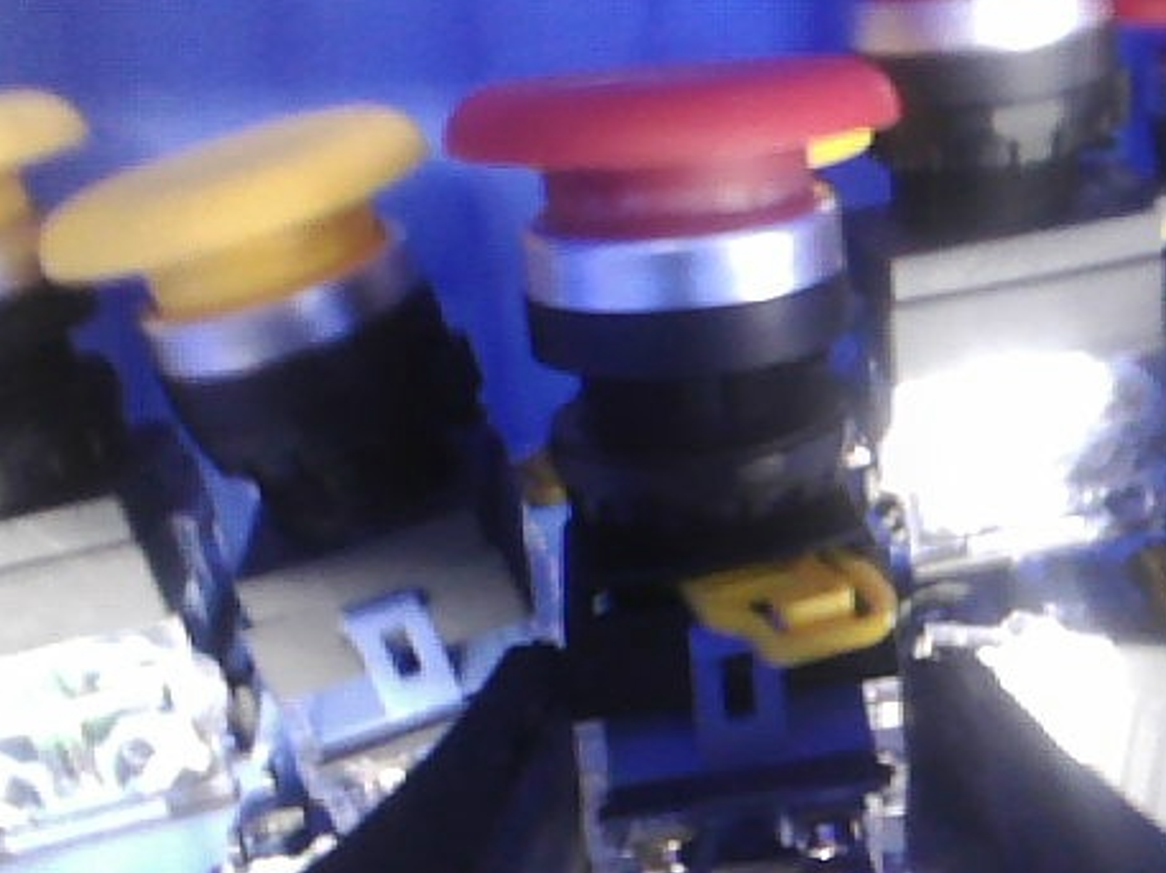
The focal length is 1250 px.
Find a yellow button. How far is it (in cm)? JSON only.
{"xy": [258, 213], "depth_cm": 11.0}
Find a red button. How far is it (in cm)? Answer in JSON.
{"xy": [662, 149], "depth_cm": 10.1}
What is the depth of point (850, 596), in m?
0.112
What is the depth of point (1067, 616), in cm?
14.2
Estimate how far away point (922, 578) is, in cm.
13.8
